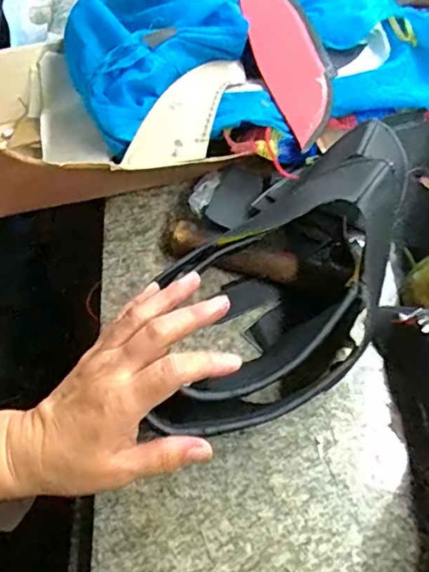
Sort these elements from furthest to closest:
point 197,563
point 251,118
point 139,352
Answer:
point 251,118 → point 197,563 → point 139,352

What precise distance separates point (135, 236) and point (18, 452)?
9.87 inches

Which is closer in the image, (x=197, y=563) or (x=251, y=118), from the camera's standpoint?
(x=197, y=563)

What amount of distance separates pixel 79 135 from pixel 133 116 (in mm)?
78

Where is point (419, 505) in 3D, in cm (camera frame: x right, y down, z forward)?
(15.8, 16.9, 44.7)

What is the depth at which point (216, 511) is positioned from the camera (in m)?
0.44

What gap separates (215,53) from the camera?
537mm

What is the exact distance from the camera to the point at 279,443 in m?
0.46

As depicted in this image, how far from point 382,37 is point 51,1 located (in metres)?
0.45

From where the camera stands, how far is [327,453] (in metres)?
0.46

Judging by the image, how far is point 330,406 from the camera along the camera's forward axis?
475 mm

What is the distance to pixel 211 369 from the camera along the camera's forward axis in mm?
337

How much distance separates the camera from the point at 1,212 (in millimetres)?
504

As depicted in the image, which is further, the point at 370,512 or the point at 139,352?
the point at 370,512

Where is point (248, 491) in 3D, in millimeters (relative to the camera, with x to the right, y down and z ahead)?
(26, 158, 444)

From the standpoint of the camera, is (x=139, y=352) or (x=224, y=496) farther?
(x=224, y=496)

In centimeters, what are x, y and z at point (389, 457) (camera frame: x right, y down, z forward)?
(14.0, 13.7, 46.2)

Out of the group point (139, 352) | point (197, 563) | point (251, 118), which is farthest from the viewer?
point (251, 118)

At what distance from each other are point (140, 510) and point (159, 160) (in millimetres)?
283

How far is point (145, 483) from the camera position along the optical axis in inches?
17.49

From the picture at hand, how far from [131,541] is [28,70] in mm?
468

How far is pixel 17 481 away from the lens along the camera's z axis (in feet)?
1.08

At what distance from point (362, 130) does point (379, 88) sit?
82mm
